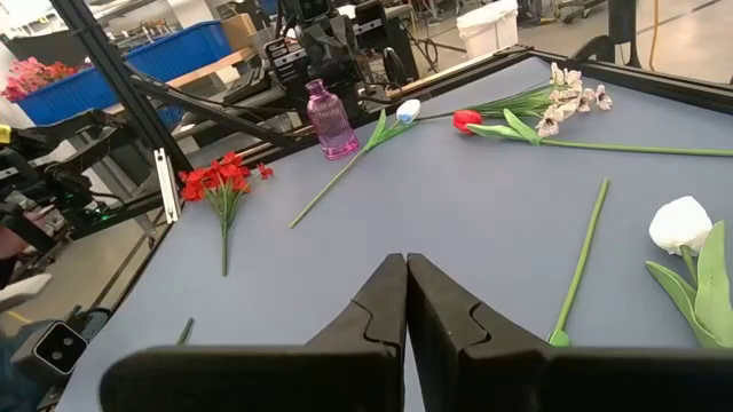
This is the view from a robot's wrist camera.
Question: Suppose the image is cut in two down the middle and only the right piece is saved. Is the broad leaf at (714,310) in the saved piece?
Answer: yes

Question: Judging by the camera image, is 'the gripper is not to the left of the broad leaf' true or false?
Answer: false

